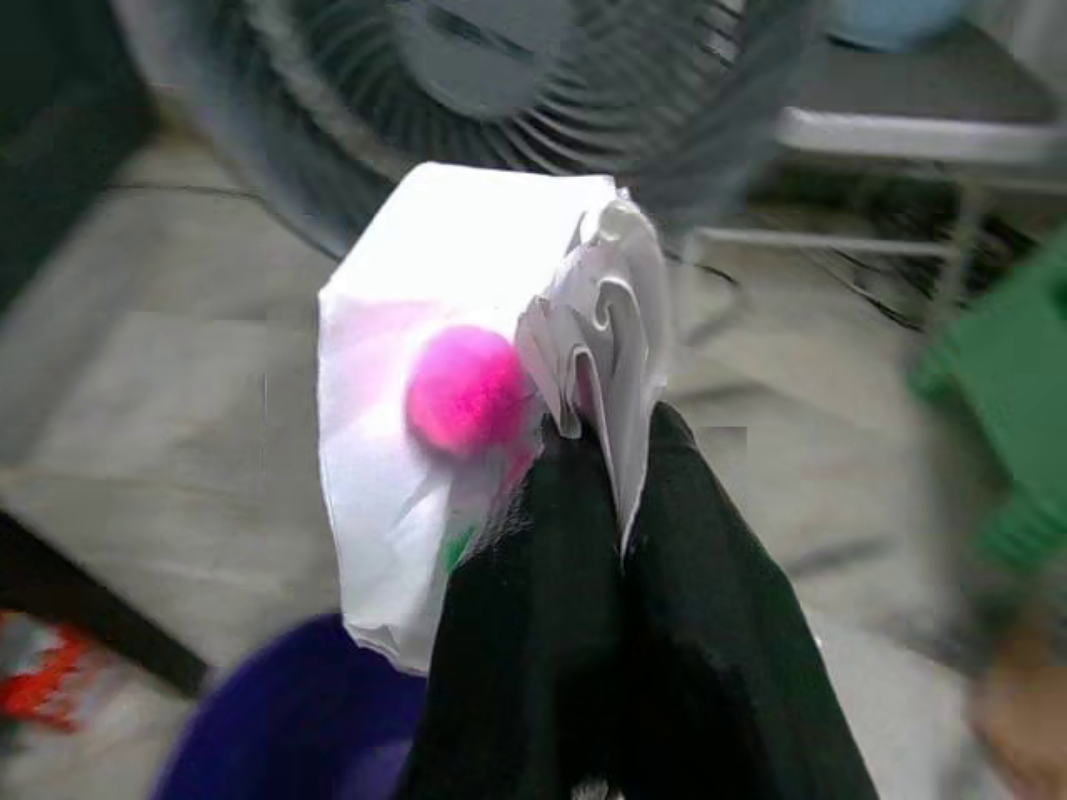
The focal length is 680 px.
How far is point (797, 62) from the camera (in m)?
0.259
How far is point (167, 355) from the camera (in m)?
0.975
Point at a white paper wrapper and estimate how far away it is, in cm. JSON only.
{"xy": [484, 249], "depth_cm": 12.1}
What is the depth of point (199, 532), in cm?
83.9
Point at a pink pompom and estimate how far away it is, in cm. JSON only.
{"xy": [464, 390], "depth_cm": 10.7}
